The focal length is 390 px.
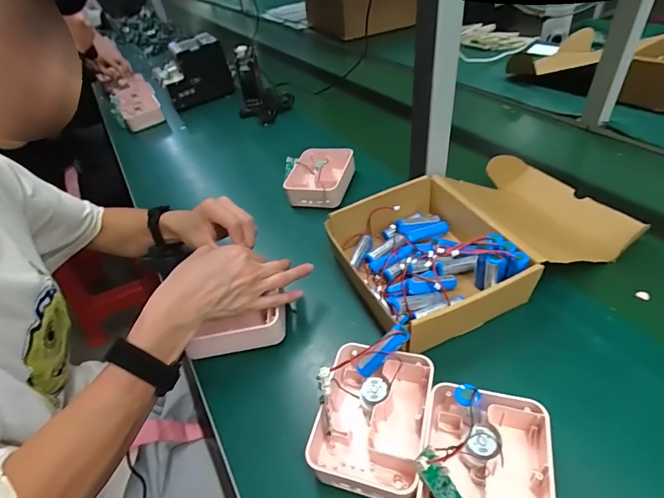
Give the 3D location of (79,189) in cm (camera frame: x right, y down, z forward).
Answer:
(-73.6, -17.4, 113.2)

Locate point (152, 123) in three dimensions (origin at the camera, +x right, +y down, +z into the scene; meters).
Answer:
(-0.483, -0.338, 1.043)

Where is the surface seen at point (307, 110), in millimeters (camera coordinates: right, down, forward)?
(-66, -371, 1043)

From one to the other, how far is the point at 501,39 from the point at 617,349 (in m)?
1.10

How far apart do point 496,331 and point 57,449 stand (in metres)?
0.43

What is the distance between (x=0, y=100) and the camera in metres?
0.36

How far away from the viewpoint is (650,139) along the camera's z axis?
0.79 meters

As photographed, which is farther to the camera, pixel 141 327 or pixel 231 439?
pixel 231 439

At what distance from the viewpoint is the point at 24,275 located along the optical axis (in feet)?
1.56

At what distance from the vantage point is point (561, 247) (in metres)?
0.64

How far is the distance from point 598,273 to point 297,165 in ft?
1.62

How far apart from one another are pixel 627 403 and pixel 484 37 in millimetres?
1192

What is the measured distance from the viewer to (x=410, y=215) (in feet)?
1.93

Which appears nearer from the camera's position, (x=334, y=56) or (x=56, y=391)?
(x=56, y=391)

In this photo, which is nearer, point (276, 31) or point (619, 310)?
point (619, 310)

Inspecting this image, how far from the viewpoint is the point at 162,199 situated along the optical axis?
2.801 ft

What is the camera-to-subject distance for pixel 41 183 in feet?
1.87

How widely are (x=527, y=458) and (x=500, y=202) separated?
0.43m

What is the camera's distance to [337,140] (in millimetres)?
1108

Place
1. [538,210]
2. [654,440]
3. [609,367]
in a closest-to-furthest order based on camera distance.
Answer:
1. [654,440]
2. [609,367]
3. [538,210]

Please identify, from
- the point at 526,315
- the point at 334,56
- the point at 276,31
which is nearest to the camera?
the point at 526,315

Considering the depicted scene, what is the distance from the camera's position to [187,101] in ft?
3.57

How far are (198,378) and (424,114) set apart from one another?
449mm
